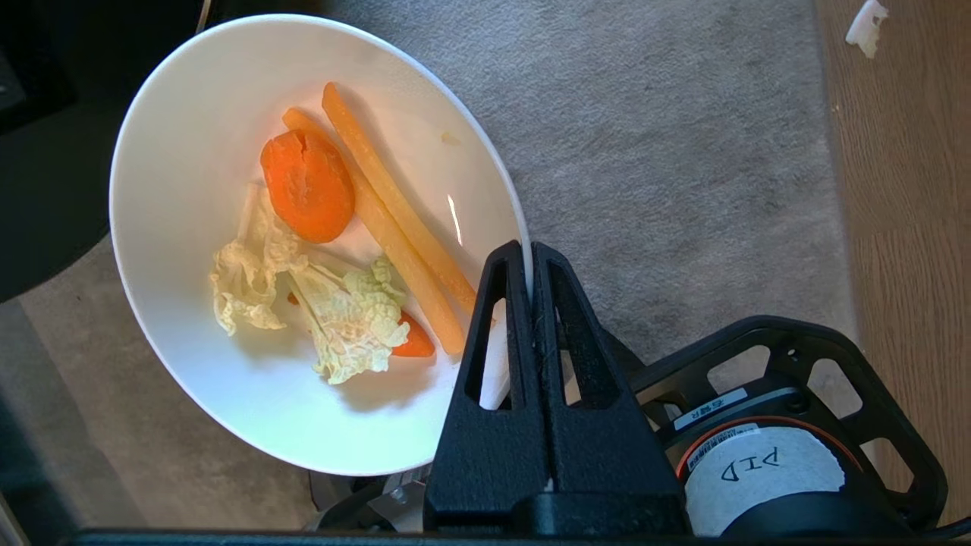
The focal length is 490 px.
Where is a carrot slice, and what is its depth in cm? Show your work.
Position in the image: (308, 186)
Edge pixels: (290, 129), (328, 242)
Apparent size = √((328 − 290)² + (242 − 129)²) = 119 px
Actual size ≈ 3.6 cm
Depth = focal length × actual size ÷ apparent size = 490 × 3.6 ÷ 119 = 14.8 cm
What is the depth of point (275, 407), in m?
0.154
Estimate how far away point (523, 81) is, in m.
0.702
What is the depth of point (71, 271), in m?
0.935
